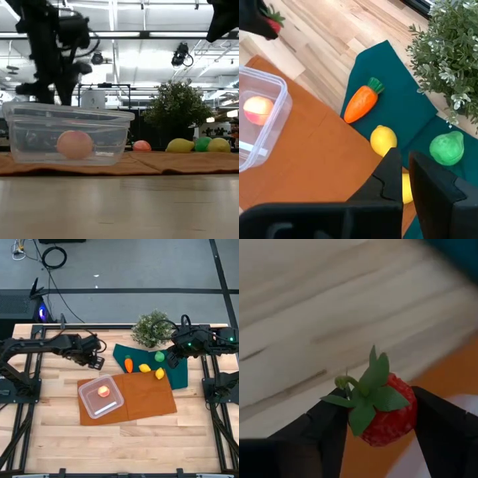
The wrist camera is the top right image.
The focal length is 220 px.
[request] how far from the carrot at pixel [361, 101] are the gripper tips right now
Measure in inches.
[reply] 10.6 inches.
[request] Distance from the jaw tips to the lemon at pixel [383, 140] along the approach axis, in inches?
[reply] 8.5 inches.
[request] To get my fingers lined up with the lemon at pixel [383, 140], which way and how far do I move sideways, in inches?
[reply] Left by 0.2 inches.
